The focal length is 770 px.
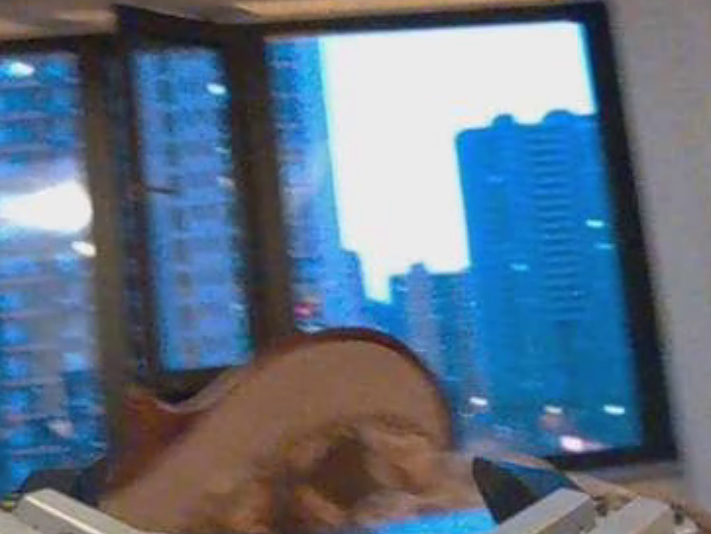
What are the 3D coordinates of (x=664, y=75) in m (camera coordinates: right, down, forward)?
(0.822, -0.513, 2.198)

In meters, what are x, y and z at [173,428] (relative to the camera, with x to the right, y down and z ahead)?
(-0.452, 0.404, 1.865)

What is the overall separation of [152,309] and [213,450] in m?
0.741

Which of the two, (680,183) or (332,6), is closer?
(680,183)

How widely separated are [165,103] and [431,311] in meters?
1.210

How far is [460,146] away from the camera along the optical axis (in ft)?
9.702

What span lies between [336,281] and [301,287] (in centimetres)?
13.1

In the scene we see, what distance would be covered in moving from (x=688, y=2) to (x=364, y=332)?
1.167 m

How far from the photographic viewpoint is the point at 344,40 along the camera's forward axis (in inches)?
114.16

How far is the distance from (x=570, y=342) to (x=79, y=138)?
6.386ft

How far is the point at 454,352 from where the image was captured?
9.363 ft

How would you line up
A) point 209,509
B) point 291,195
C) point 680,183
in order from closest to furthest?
point 209,509 → point 680,183 → point 291,195

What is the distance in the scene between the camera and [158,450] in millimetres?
1846

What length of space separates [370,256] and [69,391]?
3.838ft

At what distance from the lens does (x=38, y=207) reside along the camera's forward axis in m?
2.608

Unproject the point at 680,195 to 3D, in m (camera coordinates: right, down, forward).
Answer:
(0.863, -0.190, 2.190)

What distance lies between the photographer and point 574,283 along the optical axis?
2.994 metres

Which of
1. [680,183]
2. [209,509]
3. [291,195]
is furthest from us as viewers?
[291,195]

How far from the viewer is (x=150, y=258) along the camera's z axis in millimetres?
2447

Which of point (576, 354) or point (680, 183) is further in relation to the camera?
point (576, 354)

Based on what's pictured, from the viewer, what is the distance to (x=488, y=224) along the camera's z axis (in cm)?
294.4

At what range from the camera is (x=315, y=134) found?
2828 millimetres

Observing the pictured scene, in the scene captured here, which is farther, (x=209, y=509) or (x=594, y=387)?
(x=594, y=387)
